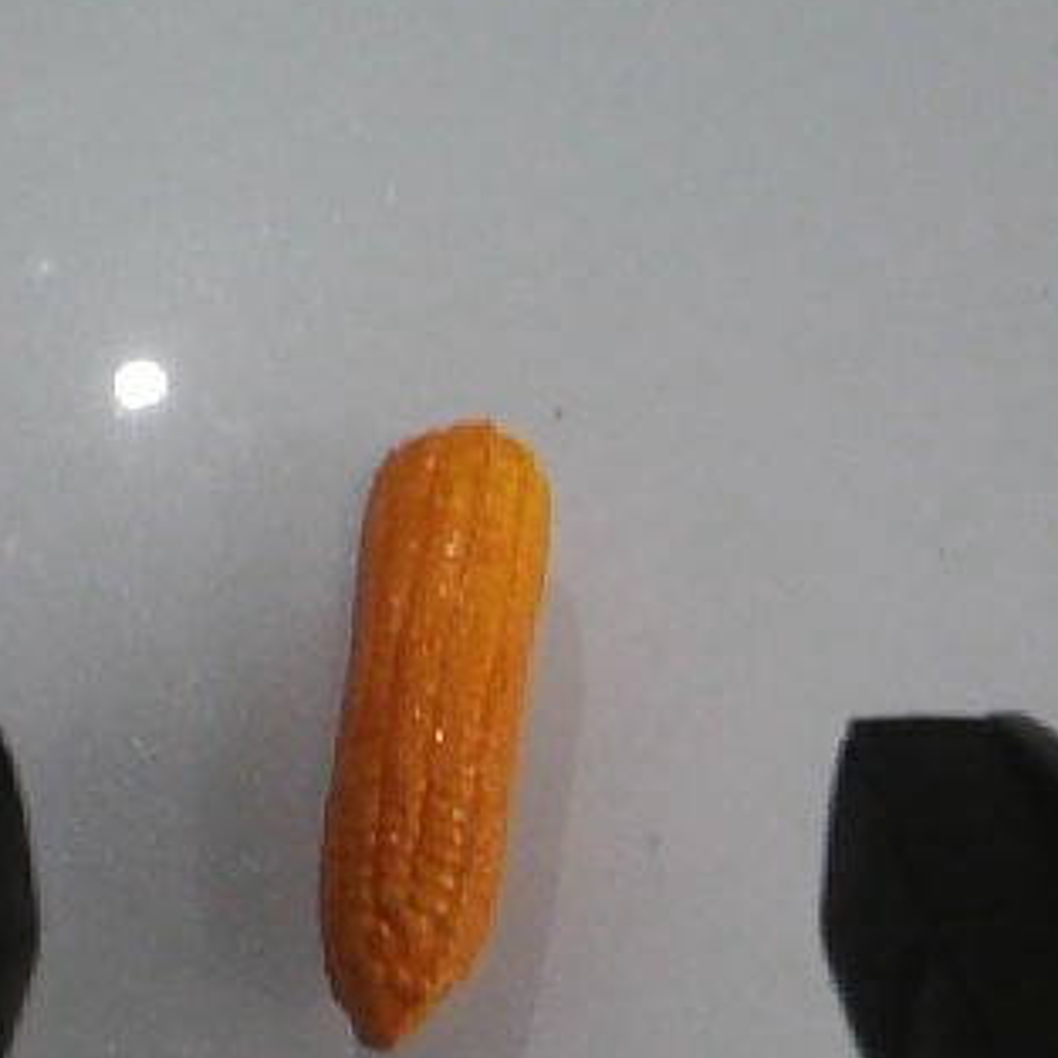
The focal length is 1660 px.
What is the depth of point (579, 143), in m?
0.48
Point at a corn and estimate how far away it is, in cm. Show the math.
Position in the image: (454, 539)
Edge pixels: (388, 1045), (471, 425)
Size in the image = sqrt((471 - 388)^2 + (1045 - 425)^2) = 626 px
Physical size ≈ 13.5 cm
Distance from the camera = focal length * physical size / size in the image = 1660 * 13.5 / 626 = 35.8 cm
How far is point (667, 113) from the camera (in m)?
0.49
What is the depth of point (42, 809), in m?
0.39
